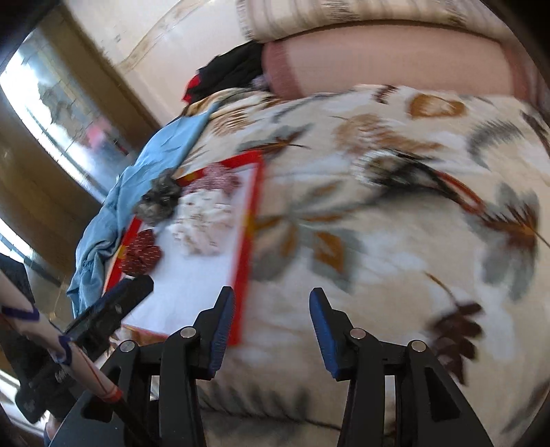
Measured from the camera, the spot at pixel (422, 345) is 0.061 m away.
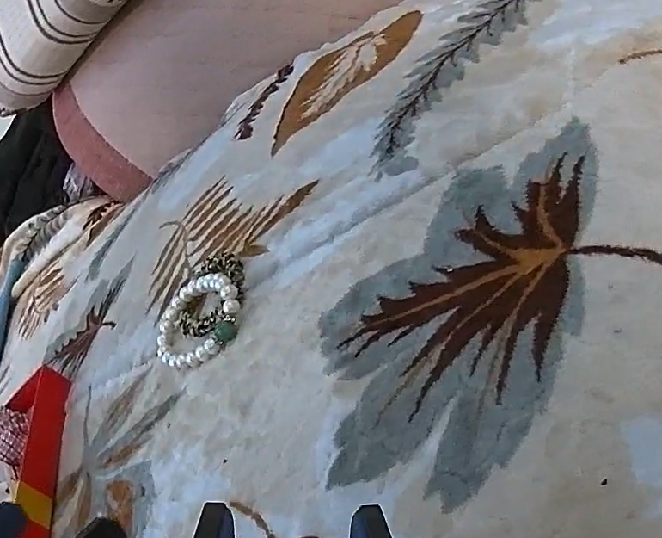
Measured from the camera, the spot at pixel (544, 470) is 0.133 m away.
